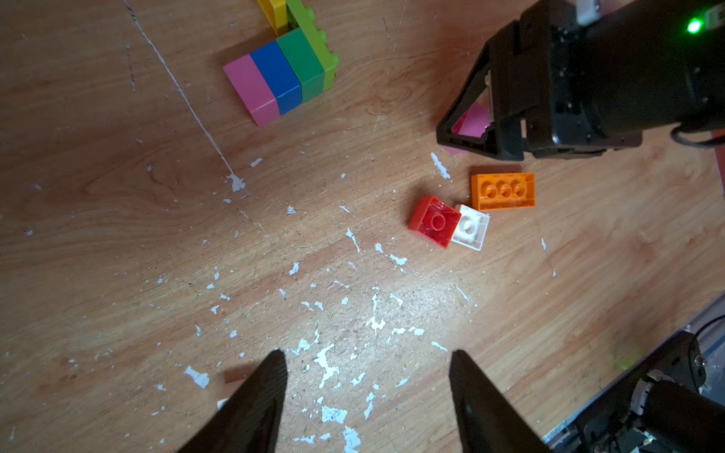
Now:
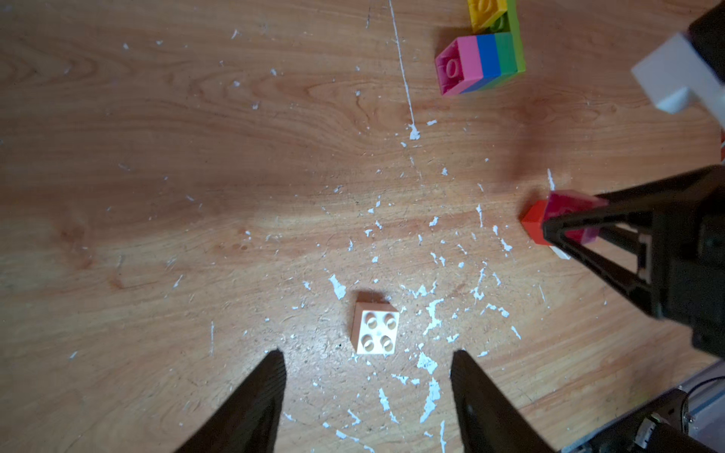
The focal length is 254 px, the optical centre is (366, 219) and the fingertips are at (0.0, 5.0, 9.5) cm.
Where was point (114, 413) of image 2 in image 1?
out of view
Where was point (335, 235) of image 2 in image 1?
[176, 326]
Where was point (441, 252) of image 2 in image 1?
[315, 297]
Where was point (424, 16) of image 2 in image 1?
[205, 44]
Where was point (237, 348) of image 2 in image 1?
out of view
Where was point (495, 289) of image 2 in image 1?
[398, 311]
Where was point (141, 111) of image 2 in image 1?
out of view
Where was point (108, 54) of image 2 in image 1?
out of view
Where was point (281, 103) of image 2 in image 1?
[59, 216]
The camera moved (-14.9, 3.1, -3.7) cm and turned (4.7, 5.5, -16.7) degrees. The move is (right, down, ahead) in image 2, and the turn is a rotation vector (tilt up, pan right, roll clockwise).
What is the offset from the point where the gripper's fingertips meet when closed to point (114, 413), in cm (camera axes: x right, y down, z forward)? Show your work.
In image 1: out of view, so can't triangulate
Estimated depth ~ 16.0 cm
Right of the camera ~ -15.9 cm
Down from the camera ~ 11.5 cm
Offset = (right, down, depth) - fingertips = (-15.9, 11.5, 16.0) - (0.0, 5.0, 9.5) = (-15.9, 6.5, 6.5) cm
Between the fingers? no
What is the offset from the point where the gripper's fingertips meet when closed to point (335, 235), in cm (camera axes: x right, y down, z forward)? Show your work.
In image 1: (176, 326)
Lens distortion: small
Without the rotation = (176, 326) rotated by (-4.7, -5.5, 16.7) degrees = (98, 291)
Parallax in x = 98 - 335 = -237 px
Pixels from centre = 98 - 366 = -268 px
Depth = (focal length * move right - pixels from centre * move ahead) / parallax = (254 * (-14.9) - (-268) * (-3.7)) / (-237) = (-3784.6 - 991.6) / (-237) = -4776.2 / (-237) = 20.2 cm
Right of the camera = (x - centre x) * depth / focal length = (335 - 366) * 20.2 / 254 = -2.5 cm
Down from the camera = (y - centre y) * depth / focal length = (235 - 219) * 20.2 / 254 = 1.3 cm
Offset = (right, down, depth) - fingertips = (-2.5, 1.3, 20.2) - (0.0, 5.0, 9.5) = (-2.5, -3.7, 10.7) cm
Between the fingers? no
